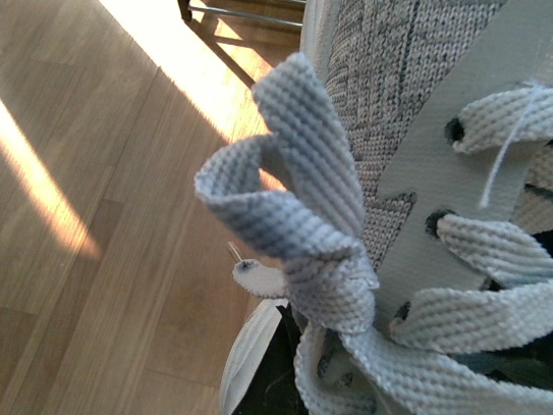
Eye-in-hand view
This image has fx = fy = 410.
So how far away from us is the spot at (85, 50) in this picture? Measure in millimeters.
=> 708 millimeters or so.
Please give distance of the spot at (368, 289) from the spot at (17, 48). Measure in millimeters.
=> Around 861 millimeters.
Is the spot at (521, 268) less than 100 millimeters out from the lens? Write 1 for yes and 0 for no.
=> 1
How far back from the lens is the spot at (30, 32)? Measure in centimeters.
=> Somewhere near 73.2 centimeters.
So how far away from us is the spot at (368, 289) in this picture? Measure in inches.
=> It's roughly 2.4 inches from the lens.
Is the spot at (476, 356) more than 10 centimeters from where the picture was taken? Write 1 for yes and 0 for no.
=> 0
